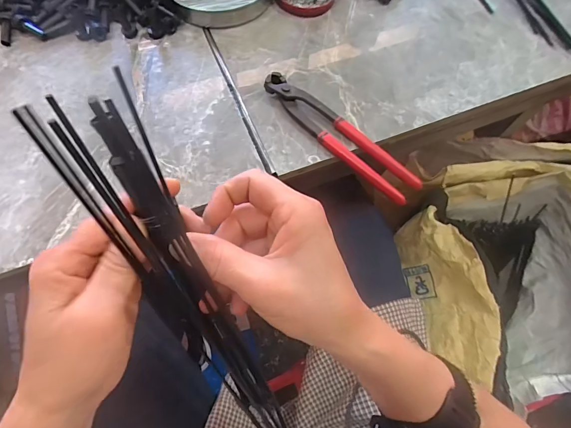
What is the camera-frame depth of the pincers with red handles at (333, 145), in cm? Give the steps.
Opposite edges: (270, 73), (417, 189)
Real size parallel to the image plane ≈ 20.2 cm
Size in pixels = √((417 − 270)² + (189 − 73)²) = 187 px
Focal length ≈ 360 px
Distance from the camera = focal length × real size ÷ size in pixels = 360 × 20.2 ÷ 187 = 38.9 cm
